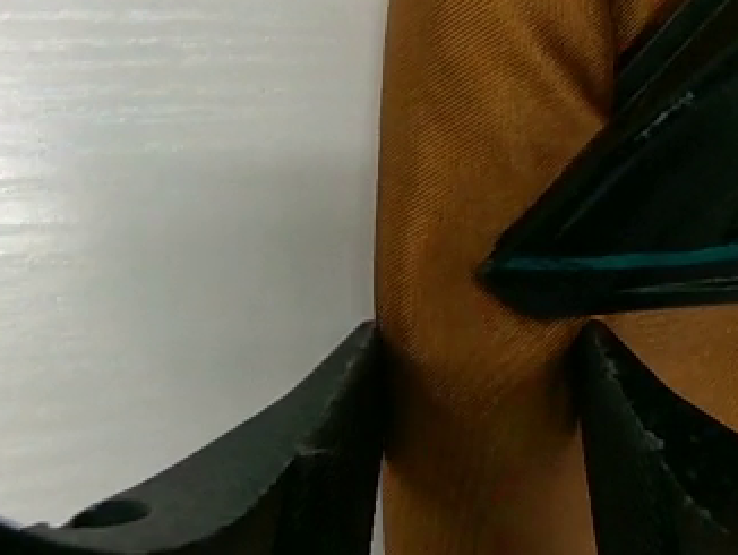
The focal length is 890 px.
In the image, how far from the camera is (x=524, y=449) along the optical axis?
13.9 cm

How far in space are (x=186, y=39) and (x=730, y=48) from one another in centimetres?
7.8

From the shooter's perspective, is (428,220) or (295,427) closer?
(295,427)

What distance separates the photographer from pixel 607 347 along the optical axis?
130 millimetres

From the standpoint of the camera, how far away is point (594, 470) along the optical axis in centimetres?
11.0

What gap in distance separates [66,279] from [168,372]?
2.2cm

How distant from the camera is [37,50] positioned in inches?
5.10

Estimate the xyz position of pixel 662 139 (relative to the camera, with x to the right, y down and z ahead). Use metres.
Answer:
(0.039, -0.018, 0.113)

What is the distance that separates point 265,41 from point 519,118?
0.040m

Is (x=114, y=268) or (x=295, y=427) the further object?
(x=114, y=268)

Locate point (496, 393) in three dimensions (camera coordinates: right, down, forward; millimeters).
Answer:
(20, 17, 135)

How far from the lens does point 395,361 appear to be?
0.459ft

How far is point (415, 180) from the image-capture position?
5.29 inches

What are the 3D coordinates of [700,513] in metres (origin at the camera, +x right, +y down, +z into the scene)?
(0.028, 0.020, 0.072)

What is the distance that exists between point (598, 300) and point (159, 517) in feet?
0.241

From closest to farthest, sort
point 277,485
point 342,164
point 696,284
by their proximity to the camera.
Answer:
point 277,485, point 696,284, point 342,164

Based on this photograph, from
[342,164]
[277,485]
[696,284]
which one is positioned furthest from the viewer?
[342,164]

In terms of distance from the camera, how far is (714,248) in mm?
120

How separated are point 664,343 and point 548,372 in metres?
0.039

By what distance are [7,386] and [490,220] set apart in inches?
3.06

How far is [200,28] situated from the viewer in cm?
13.3

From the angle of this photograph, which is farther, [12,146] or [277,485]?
[12,146]

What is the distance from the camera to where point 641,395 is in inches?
4.26
